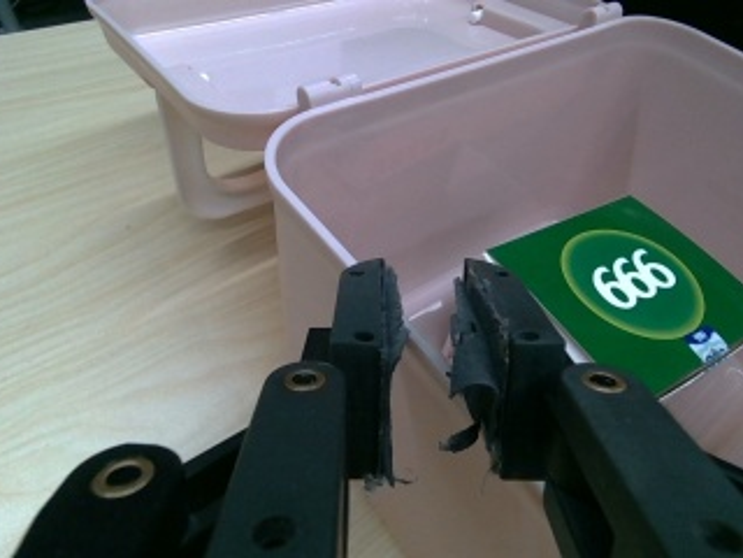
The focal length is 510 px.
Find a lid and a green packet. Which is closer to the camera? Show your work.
Lid: pixel (247, 61), depth ≈ 25.5 cm
Green packet: pixel (648, 303), depth ≈ 18.2 cm
Comparison: 18.2 < 25.5
Answer: green packet
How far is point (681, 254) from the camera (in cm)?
20.1
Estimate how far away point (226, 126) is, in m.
0.166
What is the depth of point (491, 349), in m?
0.086
